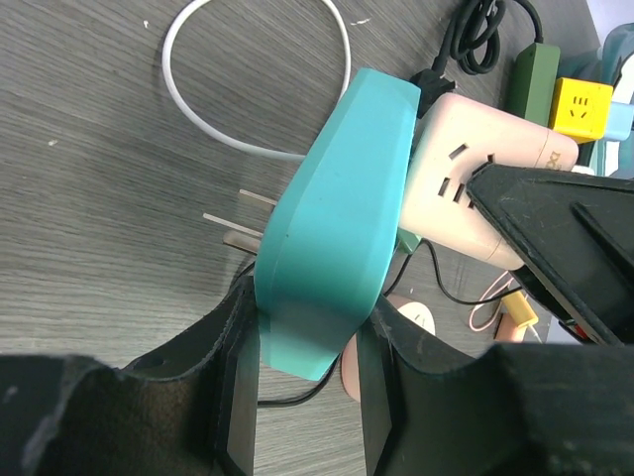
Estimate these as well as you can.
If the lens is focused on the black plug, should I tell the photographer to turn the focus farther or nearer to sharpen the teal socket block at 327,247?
Nearer.
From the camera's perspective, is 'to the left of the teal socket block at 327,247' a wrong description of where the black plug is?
Yes.
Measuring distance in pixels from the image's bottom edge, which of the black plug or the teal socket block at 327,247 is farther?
The black plug.
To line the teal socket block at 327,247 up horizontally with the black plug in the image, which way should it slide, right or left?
Right.
